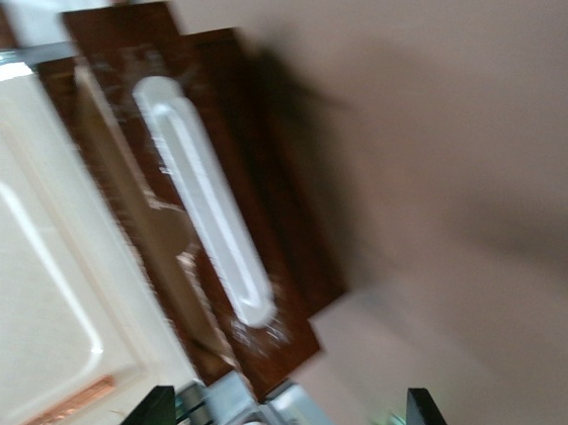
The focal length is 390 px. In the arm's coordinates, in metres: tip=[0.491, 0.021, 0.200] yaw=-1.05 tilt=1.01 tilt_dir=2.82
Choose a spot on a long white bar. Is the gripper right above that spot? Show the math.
Long white bar: pixel (205, 202)
Spot straight below the gripper: (540, 180)
Gap right in the picture ~ -0.173 m
Gap up in the picture ~ -0.034 m
Picture right, in the arm's axes = (cos(yaw), sin(yaw)) = (cos(-1.05), sin(-1.05)) = (0.498, -0.867)
Picture up, in the arm's axes = (-sin(yaw), cos(yaw)) = (0.867, 0.498)
Move = gap right * picture right + gap up * picture up = -0.173 * (0.498, -0.867) + (-0.034) * (0.867, 0.498) = (-0.116, 0.133) m
Target = tip + move = (0.491, 0.021) + (-0.116, 0.133) = (0.375, 0.154) m
Length of the move = sqrt((-0.116)**2 + 0.133**2) = 0.176 m
Lined up (within 0.02 m)? 0.176 >= 0.02, so no
